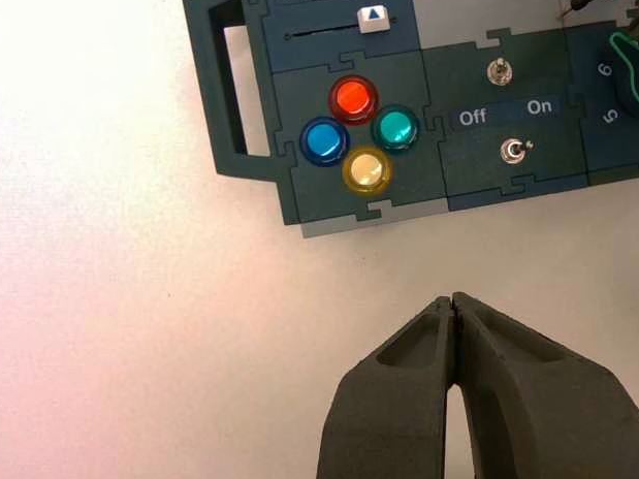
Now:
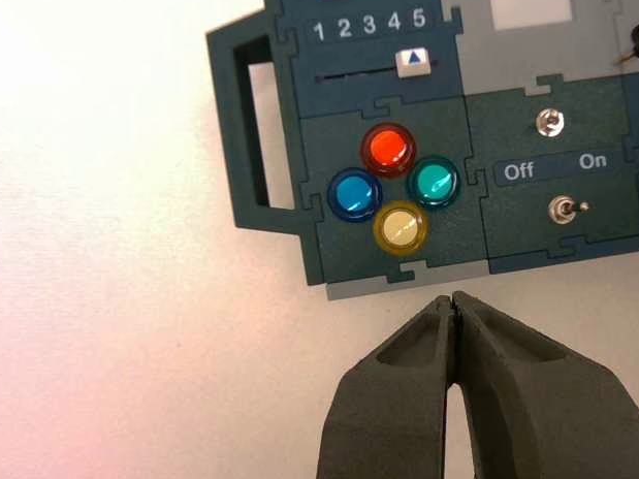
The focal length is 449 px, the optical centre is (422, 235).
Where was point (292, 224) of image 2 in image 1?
[268, 170]
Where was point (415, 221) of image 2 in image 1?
[380, 164]
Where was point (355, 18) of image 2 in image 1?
out of view
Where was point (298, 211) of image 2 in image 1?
[274, 157]
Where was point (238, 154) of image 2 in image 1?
[217, 107]
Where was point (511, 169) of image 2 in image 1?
[465, 116]
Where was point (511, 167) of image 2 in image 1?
[465, 114]
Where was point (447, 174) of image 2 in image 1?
[408, 121]
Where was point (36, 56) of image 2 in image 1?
[19, 24]
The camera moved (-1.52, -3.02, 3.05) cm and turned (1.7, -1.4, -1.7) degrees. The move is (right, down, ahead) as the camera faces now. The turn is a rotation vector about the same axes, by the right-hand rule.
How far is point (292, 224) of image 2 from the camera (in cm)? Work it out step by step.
In image 1: (268, 170)
Lens distortion: small
With the camera's turn undone = (268, 170) rotated by (-1.7, 1.4, 1.7) degrees = (283, 180)
Parallax in y = 180 - 224 = -44 px
Pixels from centre = 180 - 235 = -55 px
Depth = (focal length · move down - pixels from centre · move ahead) / parallax = (449 · (-3.02) - (-55) · 3.05) / (-44) = (-1355.98 - (-167.75)) / (-44) = -1188.23 / (-44) = 27.0 cm
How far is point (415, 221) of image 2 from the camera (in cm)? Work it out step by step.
In image 1: (380, 164)
Lens distortion: small
With the camera's turn undone = (380, 164) rotated by (-1.7, 1.4, 1.7) degrees = (393, 177)
Parallax in y = 177 - 221 = -44 px
Pixels from centre = 177 - 235 = -58 px
Depth = (focal length · move down - pixels from centre · move ahead) / parallax = (449 · (-3.02) - (-58) · 3.05) / (-44) = (-1355.98 - (-176.9)) / (-44) = -1179.08 / (-44) = 26.8 cm
